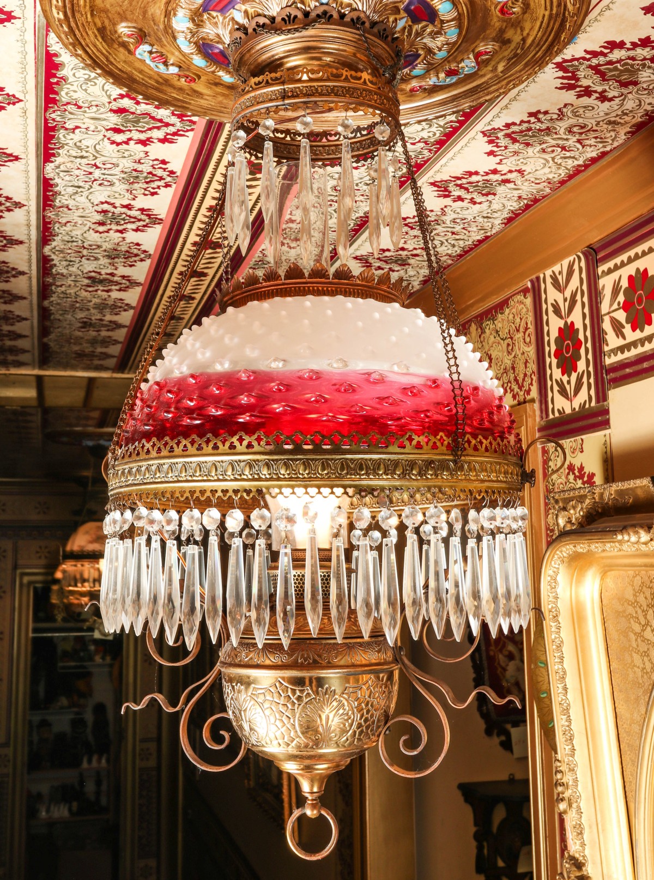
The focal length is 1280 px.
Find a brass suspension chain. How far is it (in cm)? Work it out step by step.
Position in the image: (440, 302)
Endpoints: (400, 127), (459, 460)
Apparent size = sqrt((459 - 400)^2 + (460 - 127)^2) = 338 px
Real size: about 31.0 cm
Depth = focal length * real size / apparent size = 1280 * 31.0 / 338 = 117.4 cm
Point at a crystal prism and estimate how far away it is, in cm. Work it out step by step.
Position in the image: (304, 202)
Endpoints: (304, 137), (306, 267)
Apparent size = sqrt((306 - 304)^2 + (267 - 137)^2) = 130 px
Real size: about 11.7 cm
Depth = focal length * real size / apparent size = 1280 * 11.7 / 130 = 115.2 cm
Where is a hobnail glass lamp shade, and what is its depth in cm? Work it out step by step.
Position in the image: (313, 375)
Endpoints: (147, 377), (490, 375)
Apparent size = sqrt((490 - 147)^2 + (377 - 375)^2) = 343 px
Real size: about 28.9 cm
Depth = focal length * real size / apparent size = 1280 * 28.9 / 343 = 107.8 cm
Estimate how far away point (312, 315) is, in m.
1.115
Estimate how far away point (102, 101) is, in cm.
157.0
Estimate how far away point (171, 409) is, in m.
1.077
